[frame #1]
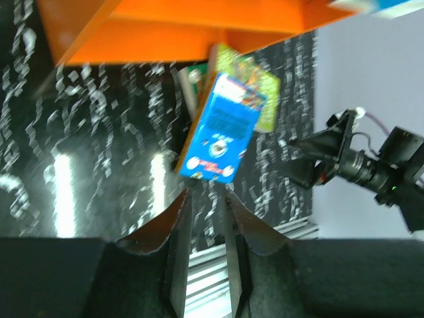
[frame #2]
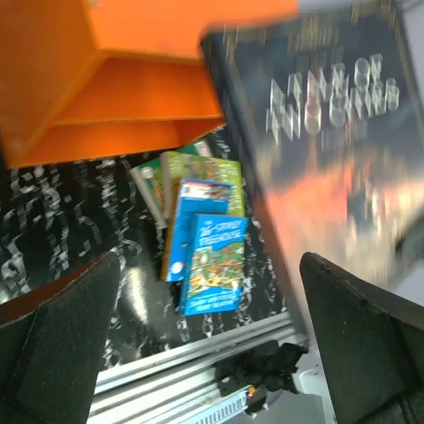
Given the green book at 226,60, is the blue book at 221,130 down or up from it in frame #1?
down
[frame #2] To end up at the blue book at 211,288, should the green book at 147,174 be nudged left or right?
right
